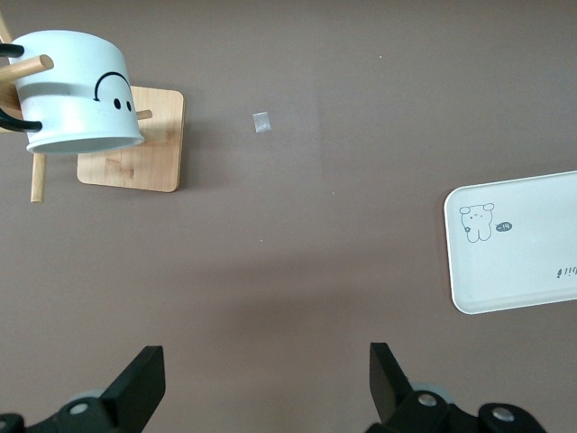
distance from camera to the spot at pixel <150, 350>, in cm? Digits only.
14.3
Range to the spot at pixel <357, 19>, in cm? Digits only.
54.9
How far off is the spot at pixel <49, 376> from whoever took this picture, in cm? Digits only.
58.9
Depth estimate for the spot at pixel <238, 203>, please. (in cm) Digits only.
57.2
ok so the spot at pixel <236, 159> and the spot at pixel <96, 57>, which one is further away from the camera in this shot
spot at pixel <236, 159>
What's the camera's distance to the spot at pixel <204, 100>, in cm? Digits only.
55.6
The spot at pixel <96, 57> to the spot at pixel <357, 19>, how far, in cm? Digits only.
41.8
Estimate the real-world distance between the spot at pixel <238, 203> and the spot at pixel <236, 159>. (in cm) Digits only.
7.1
